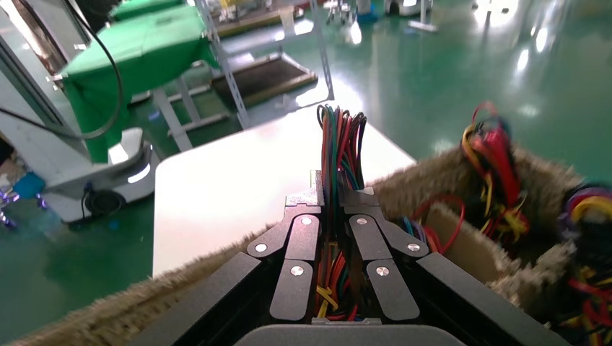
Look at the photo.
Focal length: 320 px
checking depth order, the spot at pixel (390, 80) or the spot at pixel (159, 60) nearer the camera? -> The spot at pixel (159, 60).
Estimate the camera's range to the spot at pixel (431, 91). [cm] No need to be exact. Don't use digits. -> Two hundred thirty-seven centimetres.
which one is more distant the spot at pixel (98, 63) or the spot at pixel (382, 194) -> The spot at pixel (98, 63).
